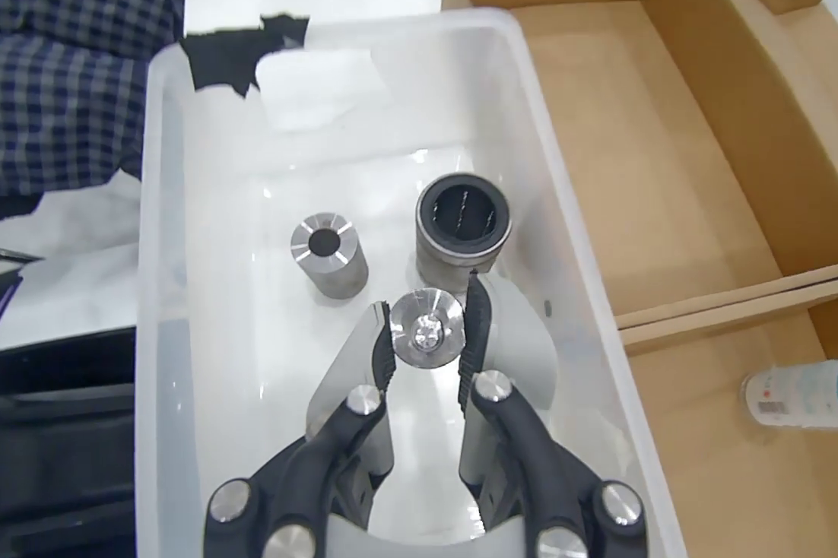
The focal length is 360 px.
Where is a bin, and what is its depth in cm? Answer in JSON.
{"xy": [150, 344], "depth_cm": 14.1}
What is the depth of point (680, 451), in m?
0.229
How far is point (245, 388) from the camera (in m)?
0.229
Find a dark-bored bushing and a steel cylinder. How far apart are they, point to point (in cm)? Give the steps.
Dark-bored bushing: at (461, 222), depth ~ 21.6 cm
Steel cylinder: at (330, 259), depth ~ 20.2 cm
Offset in the image plane ~ 7.7 cm
Depth offset = 21.6 - 20.2 = 1.4 cm
Distance = sqrt(offset in the image plane**2 + depth offset**2) = sqrt(7.7**2 + 1.4**2) = 7.8 cm
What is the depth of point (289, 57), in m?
0.191
